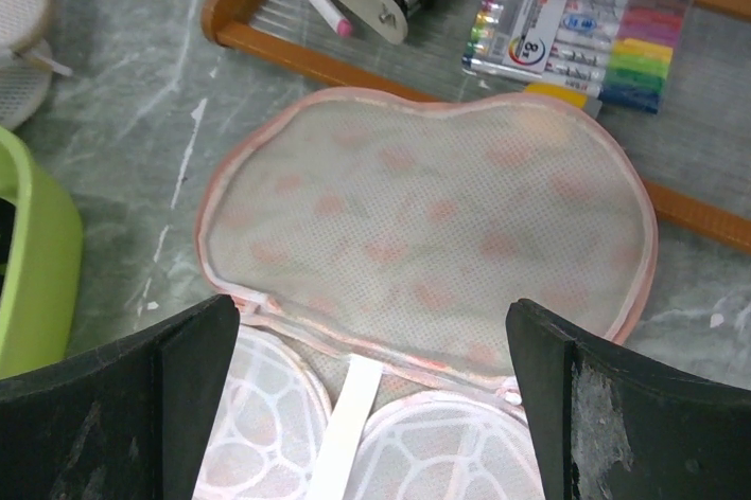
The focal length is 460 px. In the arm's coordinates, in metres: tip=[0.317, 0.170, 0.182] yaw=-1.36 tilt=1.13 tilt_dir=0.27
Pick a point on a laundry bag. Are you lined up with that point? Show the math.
Laundry bag: at (401, 214)
Going straight down, the gripper lands at: (412, 344)
Error right in the image ≈ -0.005 m
Error up in the image ≈ 0.086 m
Image right, in the arm's axes = (cos(yaw), sin(yaw)) = (cos(-1.36), sin(-1.36)) = (0.209, -0.978)
Image up, in the arm's axes = (-sin(yaw), cos(yaw)) = (0.978, 0.209)
Move = error right × image right + error up × image up = -0.005 × (0.209, -0.978) + 0.086 × (0.978, 0.209) = (0.083, 0.023) m
New position = tip + move = (0.317, 0.170) + (0.083, 0.023) = (0.400, 0.193) m
Length of the move = √(0.083² + 0.023²) = 0.086 m
Lined up (within 0.02 m)? 0.086 ≥ 0.02, so no
